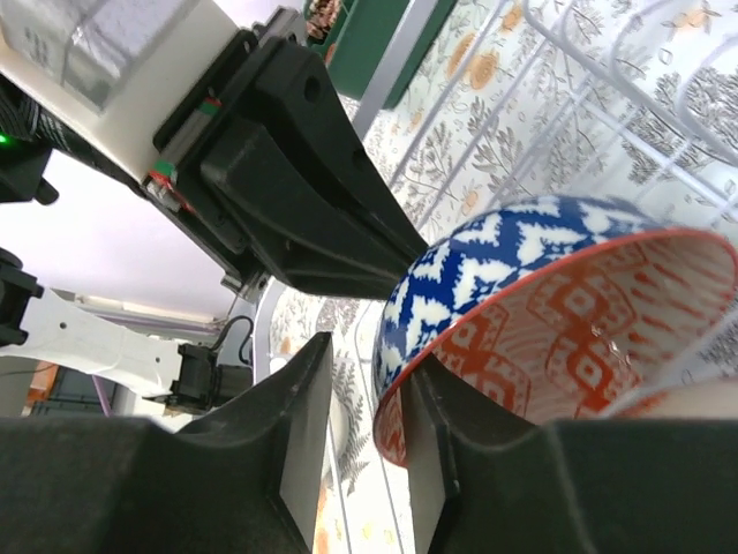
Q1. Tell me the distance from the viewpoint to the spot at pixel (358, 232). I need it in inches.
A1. 6.6

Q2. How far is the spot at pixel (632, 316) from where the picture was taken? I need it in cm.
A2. 16.3

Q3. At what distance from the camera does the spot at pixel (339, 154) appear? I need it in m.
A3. 0.159

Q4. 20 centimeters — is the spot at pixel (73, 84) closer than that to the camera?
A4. Yes

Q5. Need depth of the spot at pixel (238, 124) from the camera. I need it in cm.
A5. 13.3

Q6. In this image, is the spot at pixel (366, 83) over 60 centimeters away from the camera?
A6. No

